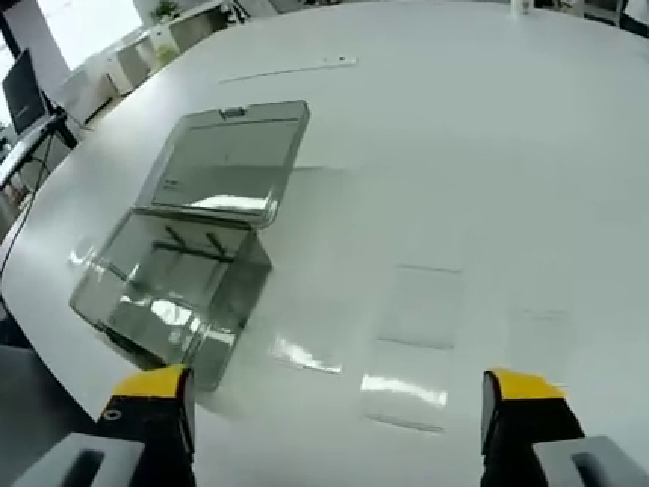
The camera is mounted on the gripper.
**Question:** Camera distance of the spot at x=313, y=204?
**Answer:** 285 mm

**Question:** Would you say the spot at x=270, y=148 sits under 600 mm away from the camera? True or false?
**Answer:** True

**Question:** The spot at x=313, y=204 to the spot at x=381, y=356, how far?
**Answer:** 150 mm

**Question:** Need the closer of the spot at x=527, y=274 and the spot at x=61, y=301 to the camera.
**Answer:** The spot at x=527, y=274

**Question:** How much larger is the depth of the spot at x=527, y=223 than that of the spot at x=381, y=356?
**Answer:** 29 mm

